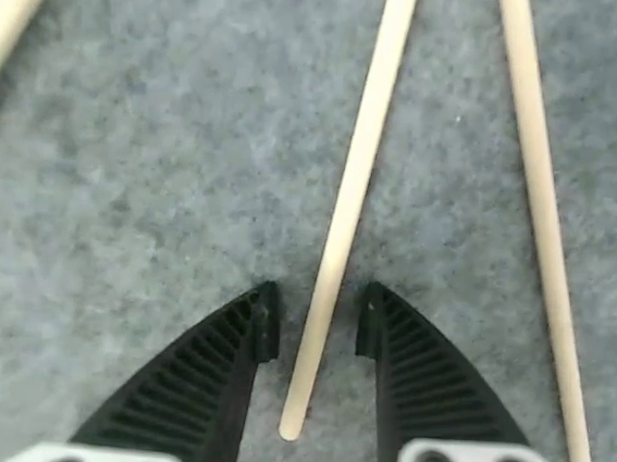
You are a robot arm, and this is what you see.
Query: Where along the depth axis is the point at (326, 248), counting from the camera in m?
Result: 0.115
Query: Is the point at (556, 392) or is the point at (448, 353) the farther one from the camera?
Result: point at (556, 392)
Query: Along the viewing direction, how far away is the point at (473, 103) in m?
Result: 0.108
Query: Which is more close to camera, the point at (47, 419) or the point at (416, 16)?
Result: point at (416, 16)
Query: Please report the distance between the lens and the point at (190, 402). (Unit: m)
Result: 0.088
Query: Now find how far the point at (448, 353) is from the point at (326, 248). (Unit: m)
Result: 0.035
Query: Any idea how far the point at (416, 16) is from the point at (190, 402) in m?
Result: 0.087
